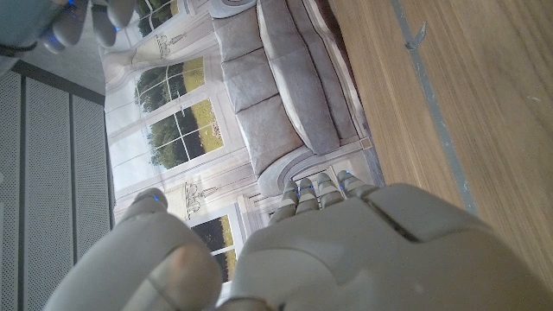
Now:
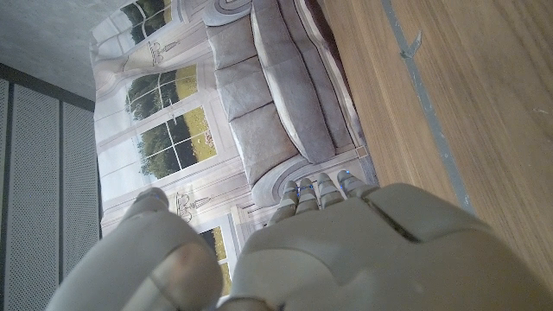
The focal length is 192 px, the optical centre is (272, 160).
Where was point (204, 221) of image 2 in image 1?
[212, 210]
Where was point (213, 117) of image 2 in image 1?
[220, 109]
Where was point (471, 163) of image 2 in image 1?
[470, 150]
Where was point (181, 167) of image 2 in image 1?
[190, 157]
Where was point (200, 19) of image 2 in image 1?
[207, 11]
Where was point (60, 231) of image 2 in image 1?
[73, 219]
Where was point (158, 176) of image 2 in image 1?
[167, 167]
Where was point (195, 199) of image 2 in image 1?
[203, 188]
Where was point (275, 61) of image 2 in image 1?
[280, 53]
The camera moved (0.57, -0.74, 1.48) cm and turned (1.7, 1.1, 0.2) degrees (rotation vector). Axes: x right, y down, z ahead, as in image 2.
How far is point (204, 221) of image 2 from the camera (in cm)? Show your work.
In image 1: (212, 210)
Lens distortion: small
With the camera's turn undone = (212, 210) rotated by (-1.7, -1.1, -0.2) degrees = (208, 217)
Disparity in x = 208 − 204 = 4 px, too small to triangulate
Depth ≈ 58.1 cm
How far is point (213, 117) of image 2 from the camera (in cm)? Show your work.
In image 1: (220, 109)
Lens distortion: small
With the camera's turn undone = (220, 109) rotated by (-1.7, -1.1, -0.2) degrees = (216, 115)
Disparity in x = 216 − 213 = 3 px, too small to triangulate
Depth ≈ 61.1 cm
